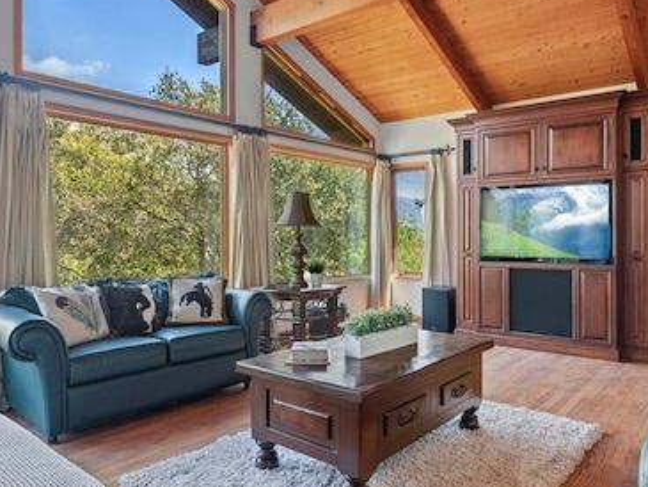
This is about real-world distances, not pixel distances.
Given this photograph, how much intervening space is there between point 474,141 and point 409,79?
1.15 m

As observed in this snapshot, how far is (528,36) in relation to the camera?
4782 mm

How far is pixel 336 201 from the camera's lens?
21.0ft

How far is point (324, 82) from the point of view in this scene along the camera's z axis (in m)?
6.05

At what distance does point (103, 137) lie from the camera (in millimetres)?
4110

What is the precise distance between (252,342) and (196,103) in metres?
2.30

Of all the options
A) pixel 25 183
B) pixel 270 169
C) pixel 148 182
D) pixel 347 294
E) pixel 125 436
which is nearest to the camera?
pixel 125 436

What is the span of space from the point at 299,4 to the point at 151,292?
2935 mm

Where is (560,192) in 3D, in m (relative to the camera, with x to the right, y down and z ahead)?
(2.28, -0.49, 4.82)

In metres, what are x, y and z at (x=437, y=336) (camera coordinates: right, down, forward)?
(0.68, 0.55, 3.00)

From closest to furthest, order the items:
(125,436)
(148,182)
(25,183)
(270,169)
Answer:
1. (125,436)
2. (25,183)
3. (148,182)
4. (270,169)

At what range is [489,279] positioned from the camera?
5.25 m

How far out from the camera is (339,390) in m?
2.08

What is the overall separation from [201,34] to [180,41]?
0.85ft

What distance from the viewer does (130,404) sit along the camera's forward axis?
3.13 meters

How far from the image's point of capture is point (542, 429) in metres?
2.84

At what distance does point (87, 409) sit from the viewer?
295 cm

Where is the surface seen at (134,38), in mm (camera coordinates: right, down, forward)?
(-1590, -1729, 4310)

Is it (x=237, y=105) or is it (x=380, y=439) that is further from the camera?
(x=237, y=105)

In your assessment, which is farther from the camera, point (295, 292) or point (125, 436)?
point (295, 292)

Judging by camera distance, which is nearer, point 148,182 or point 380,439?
point 380,439

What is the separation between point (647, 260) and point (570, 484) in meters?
2.97

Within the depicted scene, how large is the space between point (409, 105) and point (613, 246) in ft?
9.75
